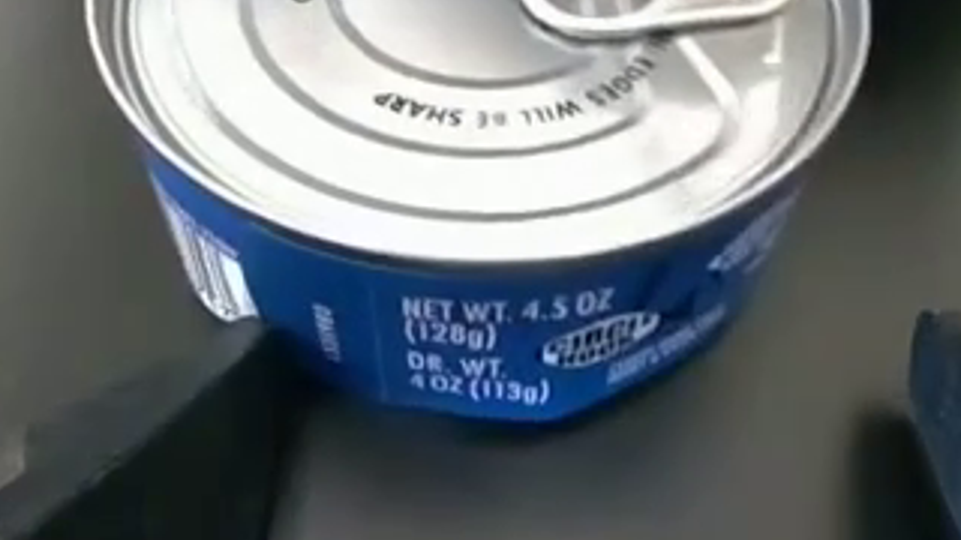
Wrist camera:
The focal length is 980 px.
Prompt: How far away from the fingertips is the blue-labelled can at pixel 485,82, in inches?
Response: approx 1.4 inches

